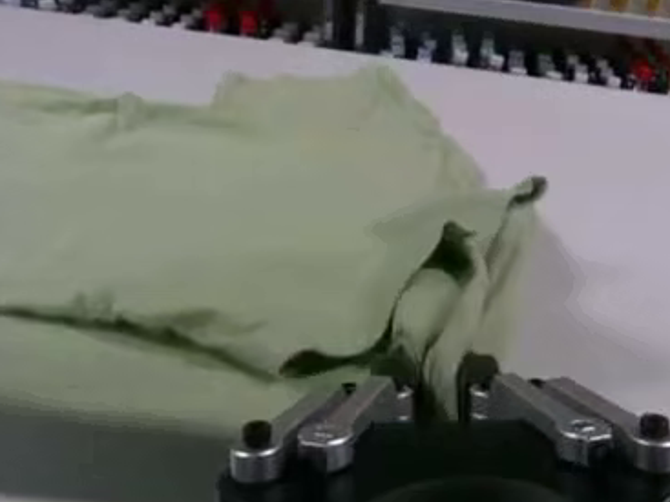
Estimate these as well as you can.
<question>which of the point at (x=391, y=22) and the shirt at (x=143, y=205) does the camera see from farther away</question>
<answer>the point at (x=391, y=22)</answer>
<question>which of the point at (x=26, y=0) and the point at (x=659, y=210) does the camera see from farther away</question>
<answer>the point at (x=26, y=0)</answer>
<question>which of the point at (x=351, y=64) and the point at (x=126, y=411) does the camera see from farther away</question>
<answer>the point at (x=351, y=64)</answer>
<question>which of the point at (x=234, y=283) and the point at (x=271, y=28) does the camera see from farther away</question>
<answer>the point at (x=271, y=28)</answer>
